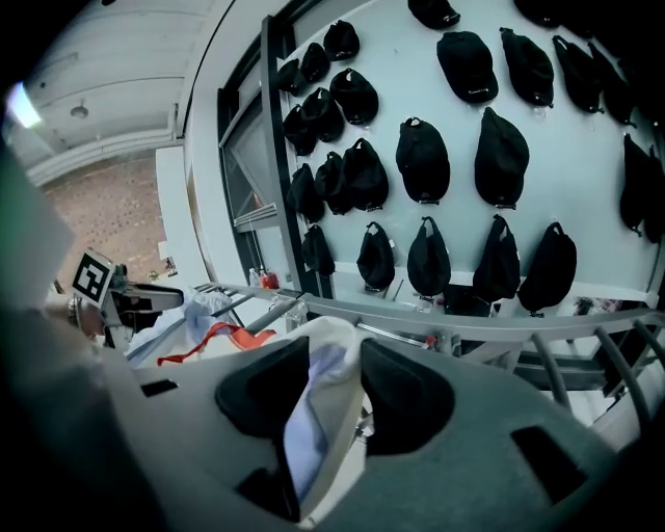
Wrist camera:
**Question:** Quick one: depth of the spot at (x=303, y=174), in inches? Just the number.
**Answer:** 25.0

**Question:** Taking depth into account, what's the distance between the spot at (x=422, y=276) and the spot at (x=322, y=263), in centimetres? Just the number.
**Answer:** 43.7

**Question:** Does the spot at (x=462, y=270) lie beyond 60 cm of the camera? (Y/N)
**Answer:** N.

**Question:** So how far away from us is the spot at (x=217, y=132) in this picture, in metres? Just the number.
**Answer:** 1.031

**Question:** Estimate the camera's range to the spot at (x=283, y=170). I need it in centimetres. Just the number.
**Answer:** 67.0

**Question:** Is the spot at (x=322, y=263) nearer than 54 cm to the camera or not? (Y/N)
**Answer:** N.

